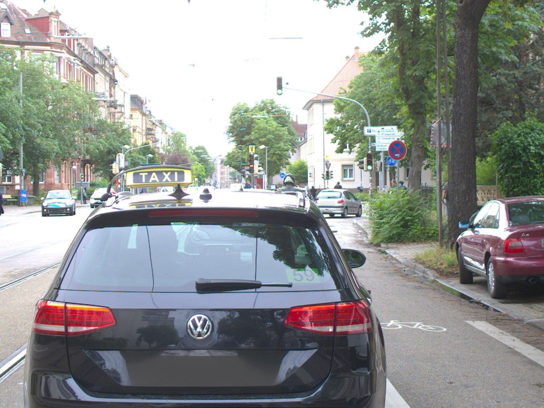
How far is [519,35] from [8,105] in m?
51.8

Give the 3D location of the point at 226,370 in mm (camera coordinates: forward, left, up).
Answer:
(4990, 194, -709)

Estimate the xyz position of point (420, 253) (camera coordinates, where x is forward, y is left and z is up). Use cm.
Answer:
(2695, -342, -113)

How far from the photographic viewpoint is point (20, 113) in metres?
79.6

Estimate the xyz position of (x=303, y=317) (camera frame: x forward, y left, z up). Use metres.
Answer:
(5.15, -0.14, -0.50)

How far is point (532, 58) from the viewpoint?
37.5 metres

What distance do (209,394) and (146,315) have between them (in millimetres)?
441

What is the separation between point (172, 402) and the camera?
5.02m

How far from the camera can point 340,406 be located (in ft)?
16.4

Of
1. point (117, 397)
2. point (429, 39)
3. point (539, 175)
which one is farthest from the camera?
point (539, 175)

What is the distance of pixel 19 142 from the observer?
75169 millimetres

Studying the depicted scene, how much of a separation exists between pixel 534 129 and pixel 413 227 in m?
5.05

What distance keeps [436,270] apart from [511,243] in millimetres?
5257

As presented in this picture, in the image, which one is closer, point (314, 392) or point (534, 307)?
point (314, 392)

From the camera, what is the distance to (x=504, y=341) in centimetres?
1192

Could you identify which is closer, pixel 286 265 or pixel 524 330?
pixel 286 265

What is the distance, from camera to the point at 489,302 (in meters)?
16.4

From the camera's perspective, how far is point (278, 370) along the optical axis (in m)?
5.04

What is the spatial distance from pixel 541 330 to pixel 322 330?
8.55 metres

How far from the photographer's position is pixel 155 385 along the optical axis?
5.06 m

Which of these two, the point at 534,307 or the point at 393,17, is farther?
the point at 393,17

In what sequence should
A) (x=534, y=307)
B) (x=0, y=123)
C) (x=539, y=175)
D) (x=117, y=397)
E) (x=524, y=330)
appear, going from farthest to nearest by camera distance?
(x=0, y=123), (x=539, y=175), (x=534, y=307), (x=524, y=330), (x=117, y=397)

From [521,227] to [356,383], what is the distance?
37.8 ft
